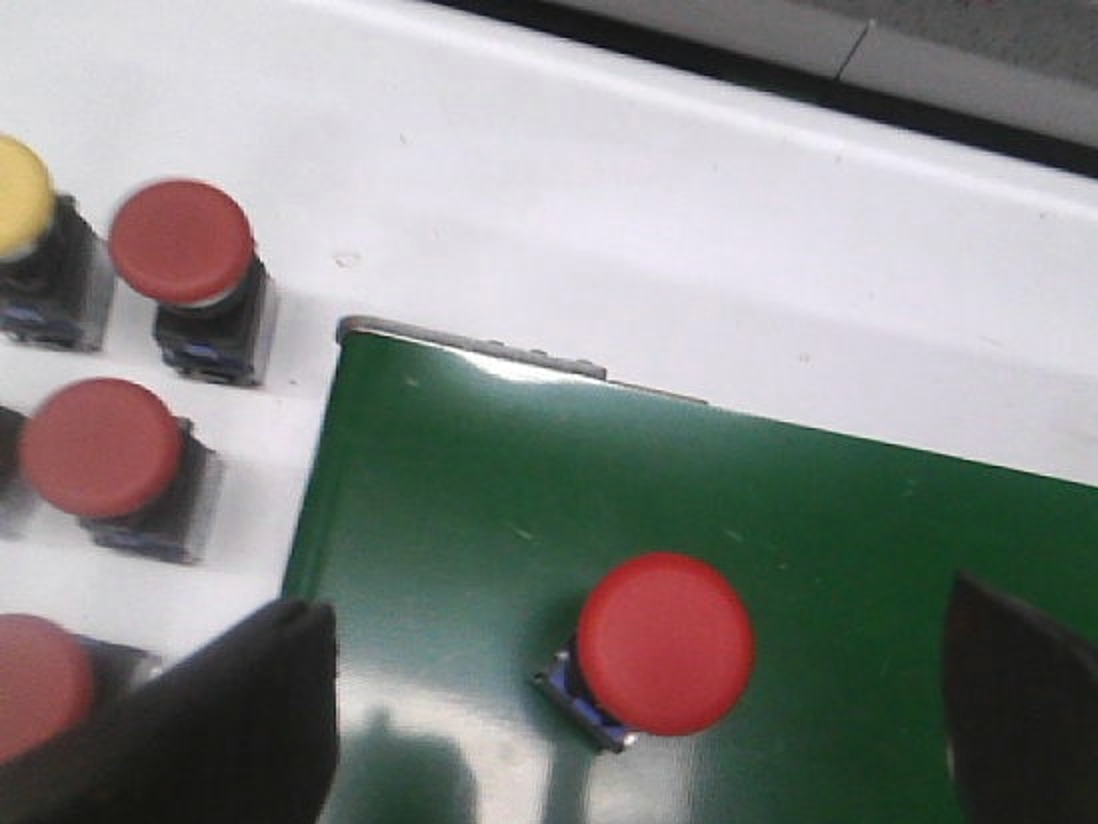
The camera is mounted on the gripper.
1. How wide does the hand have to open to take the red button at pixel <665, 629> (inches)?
roughly 1.5 in
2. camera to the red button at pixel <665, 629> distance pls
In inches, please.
roughly 8.3 in
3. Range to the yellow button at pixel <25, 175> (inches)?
roughly 10.9 in
